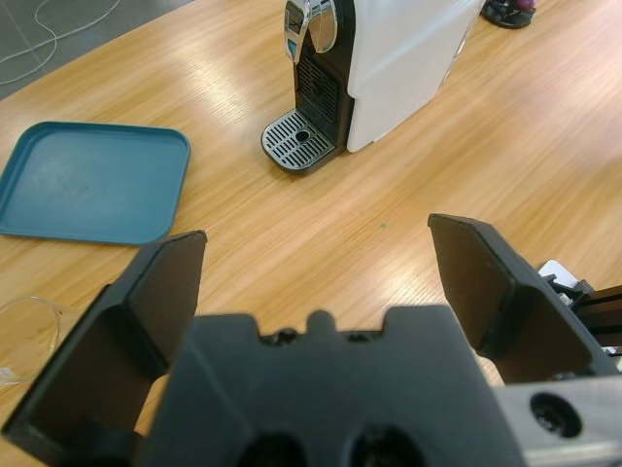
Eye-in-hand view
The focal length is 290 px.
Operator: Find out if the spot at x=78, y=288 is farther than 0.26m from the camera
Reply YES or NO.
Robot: YES
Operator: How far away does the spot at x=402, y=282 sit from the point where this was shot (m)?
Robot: roughly 0.350m
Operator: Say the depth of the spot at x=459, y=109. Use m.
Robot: roughly 0.440m
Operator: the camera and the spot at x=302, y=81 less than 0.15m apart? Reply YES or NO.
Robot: NO
